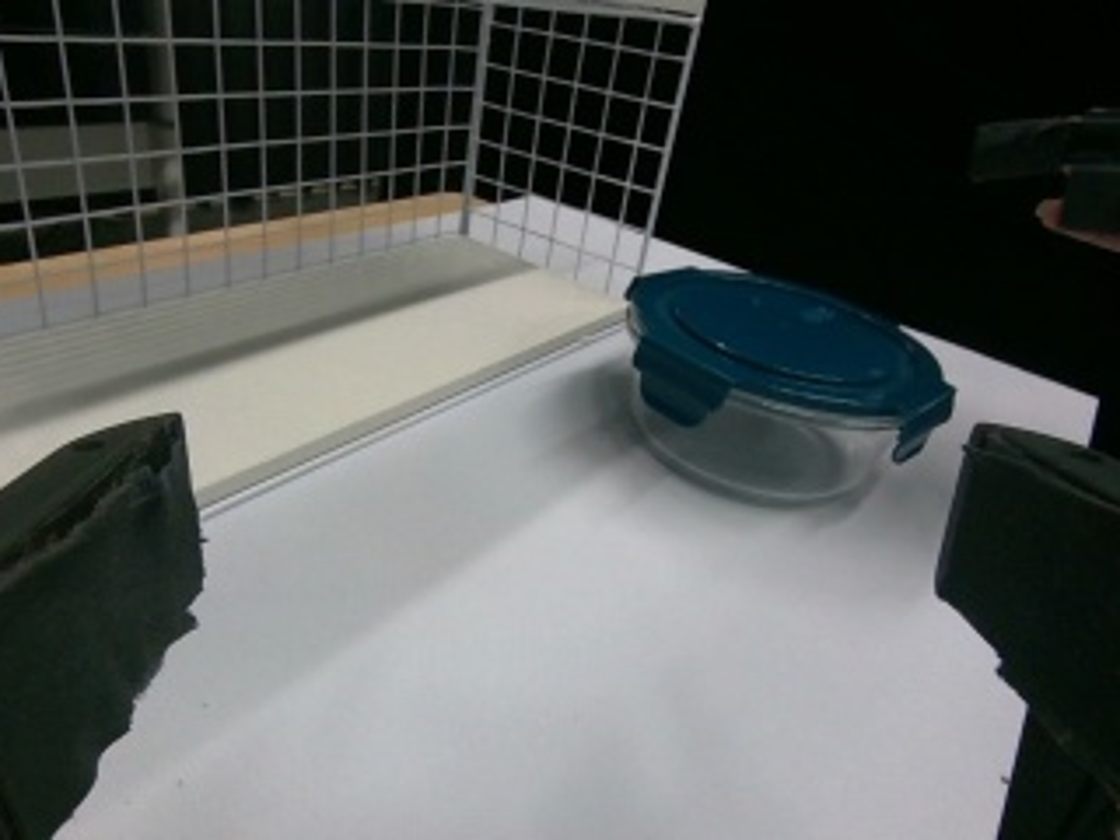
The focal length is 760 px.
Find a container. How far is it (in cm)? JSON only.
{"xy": [792, 393], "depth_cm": 30.9}
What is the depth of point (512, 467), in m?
0.354
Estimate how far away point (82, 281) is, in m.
0.432
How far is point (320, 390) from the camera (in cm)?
36.2
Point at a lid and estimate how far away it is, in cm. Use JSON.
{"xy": [740, 334], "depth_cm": 34.6}
